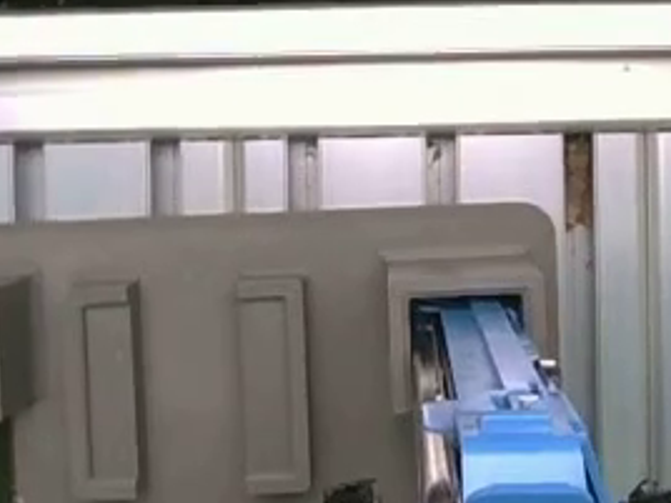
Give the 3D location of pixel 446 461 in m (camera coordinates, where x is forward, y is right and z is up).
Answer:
(0.148, 0.016, -0.030)

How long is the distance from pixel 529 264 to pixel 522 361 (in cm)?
8.8

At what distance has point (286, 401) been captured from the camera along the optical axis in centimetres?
27.9

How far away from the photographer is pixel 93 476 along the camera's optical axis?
0.937ft

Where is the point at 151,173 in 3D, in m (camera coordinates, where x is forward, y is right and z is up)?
(0.291, -0.053, 0.023)

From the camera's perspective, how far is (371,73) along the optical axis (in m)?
0.28

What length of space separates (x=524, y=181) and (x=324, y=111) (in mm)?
61

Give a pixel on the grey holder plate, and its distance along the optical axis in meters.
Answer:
(196, 279), 0.285 meters

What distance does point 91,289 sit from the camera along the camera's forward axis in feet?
0.92

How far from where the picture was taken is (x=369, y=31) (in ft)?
0.92

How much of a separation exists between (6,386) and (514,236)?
0.468 ft

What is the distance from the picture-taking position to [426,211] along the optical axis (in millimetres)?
280

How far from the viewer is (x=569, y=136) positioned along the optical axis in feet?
0.93

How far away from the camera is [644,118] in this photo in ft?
0.91

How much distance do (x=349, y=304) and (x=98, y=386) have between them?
0.07 metres
